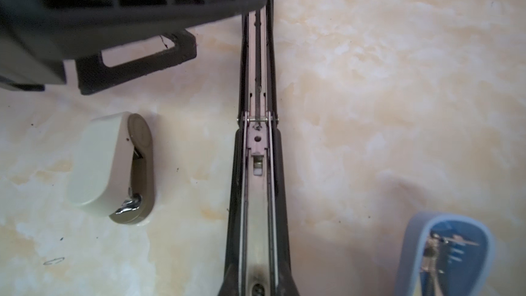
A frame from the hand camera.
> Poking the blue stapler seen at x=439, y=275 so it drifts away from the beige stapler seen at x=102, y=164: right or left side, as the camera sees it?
left
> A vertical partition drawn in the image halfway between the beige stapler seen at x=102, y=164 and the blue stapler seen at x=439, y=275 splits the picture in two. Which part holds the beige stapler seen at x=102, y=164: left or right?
left
